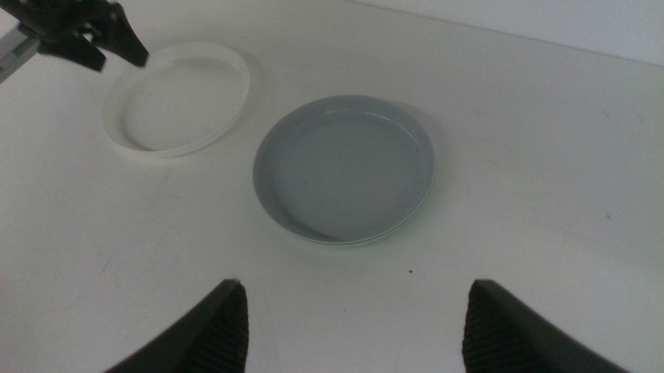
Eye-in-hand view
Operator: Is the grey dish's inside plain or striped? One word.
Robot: Plain
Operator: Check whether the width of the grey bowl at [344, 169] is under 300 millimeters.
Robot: Yep.
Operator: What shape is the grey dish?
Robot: The grey dish is round.
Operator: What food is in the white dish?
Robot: None, the white dish is empty.
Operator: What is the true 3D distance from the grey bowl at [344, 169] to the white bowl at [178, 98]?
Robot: 252 millimeters.
